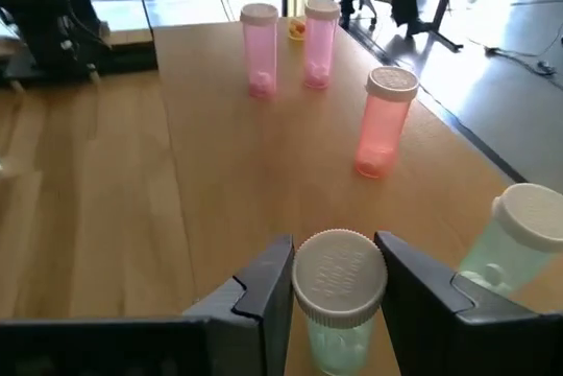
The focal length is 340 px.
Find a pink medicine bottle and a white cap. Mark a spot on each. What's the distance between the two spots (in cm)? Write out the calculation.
Pink medicine bottle: pixel (321, 67), depth ≈ 27.0 cm
White cap: pixel (339, 271), depth ≈ 8.9 cm
Offset across the image ≈ 11.8 cm
Depth offset = 27.0 - 8.9 = 18.1 cm
Straight-line distance = sqrt(offset across the image^2 + depth offset^2) = sqrt(11.8^2 + 18.1^2) = 21.6 cm
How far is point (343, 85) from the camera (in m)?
0.29
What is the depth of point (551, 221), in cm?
11.1
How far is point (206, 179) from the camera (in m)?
0.20
